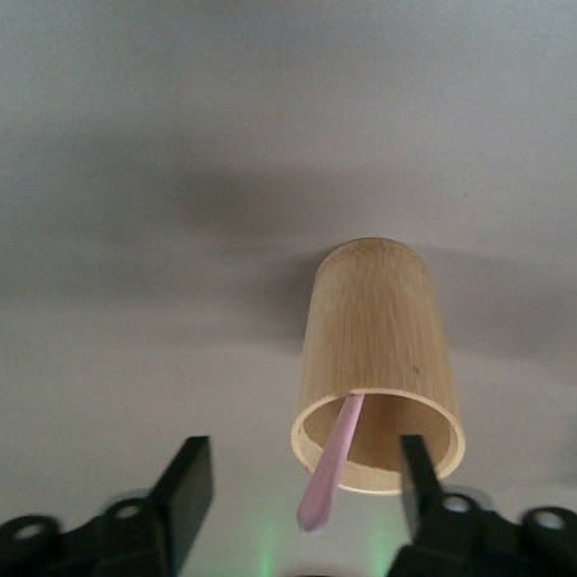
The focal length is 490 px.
Input: How far to the left or right of where the gripper is pointing is the brown cylindrical holder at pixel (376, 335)?
Output: Right: 3 cm
Input: Vertically, in the tool's frame, how far is it from the tool tip's line to the brown cylindrical holder?
Output: Up: 2 cm
Input: How far away along the pointing direction is the brown cylindrical holder from the gripper fingertips?
Output: Approximately 7 cm
Input: Camera distance of the pale-pink chopstick?
Output: Approximately 14 cm
